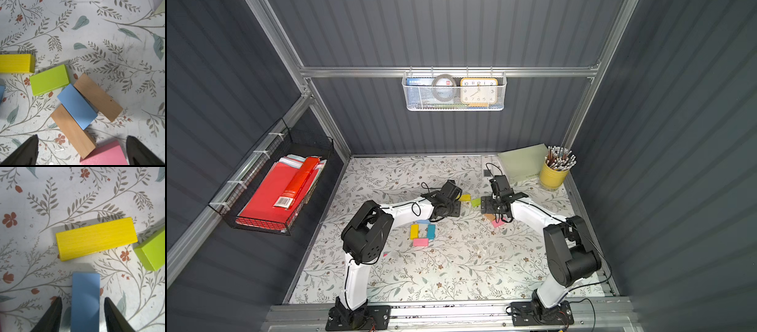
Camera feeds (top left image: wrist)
Operator: How far to the side of the end effector does the pink block located at <104, 160> lie? Answer in a sentence.
Robot: The off-center distance of the pink block located at <104, 160> from the gripper centerline is 2.8cm right.
Operator: How far does the hand need to go straight ahead to be even with the pink block located at <104, 160>? Answer in a sentence.
Robot: Depth-wise, along the approach, the pink block located at <104, 160> lies in front of the fingers by 1.9cm.
Operator: For the pink block located at <104, 160>, give the up-or-down offset from the gripper's boresight in the wrist image. Answer in a sentence.
Robot: On the wrist cam picture, the pink block located at <104, 160> is away from where the fingers aim, vertically, by 6.2cm down.
